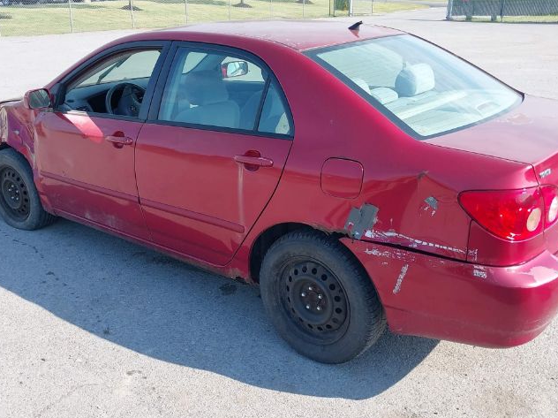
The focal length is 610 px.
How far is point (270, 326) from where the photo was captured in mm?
3553

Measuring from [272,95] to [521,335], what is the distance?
164cm

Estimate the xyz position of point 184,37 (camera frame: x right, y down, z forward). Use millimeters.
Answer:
(-573, -1034, 3661)

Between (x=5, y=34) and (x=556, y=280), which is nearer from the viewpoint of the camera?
(x=556, y=280)

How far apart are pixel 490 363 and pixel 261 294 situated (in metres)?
1.24

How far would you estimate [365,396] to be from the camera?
2.93 m

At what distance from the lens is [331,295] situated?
3011 mm

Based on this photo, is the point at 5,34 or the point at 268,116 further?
the point at 5,34

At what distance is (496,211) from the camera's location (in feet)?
8.06

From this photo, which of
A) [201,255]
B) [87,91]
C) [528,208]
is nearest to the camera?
[528,208]

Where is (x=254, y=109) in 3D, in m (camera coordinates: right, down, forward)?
(-0.13, -0.53, 3.23)

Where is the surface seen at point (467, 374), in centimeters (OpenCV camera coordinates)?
(95, 83, 309)

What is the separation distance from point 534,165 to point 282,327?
154cm

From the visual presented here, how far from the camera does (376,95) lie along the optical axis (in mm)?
3024

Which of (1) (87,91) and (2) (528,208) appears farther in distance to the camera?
(1) (87,91)

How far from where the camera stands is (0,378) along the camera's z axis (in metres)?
3.08

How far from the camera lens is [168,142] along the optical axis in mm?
3519

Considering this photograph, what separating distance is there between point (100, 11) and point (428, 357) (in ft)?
98.4

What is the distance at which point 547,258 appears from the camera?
262 cm

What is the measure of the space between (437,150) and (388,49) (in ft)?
3.83

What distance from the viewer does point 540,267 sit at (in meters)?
2.56

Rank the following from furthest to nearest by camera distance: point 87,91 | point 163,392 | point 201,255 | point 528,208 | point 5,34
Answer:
point 5,34
point 87,91
point 201,255
point 163,392
point 528,208

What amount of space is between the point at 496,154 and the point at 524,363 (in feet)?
4.03
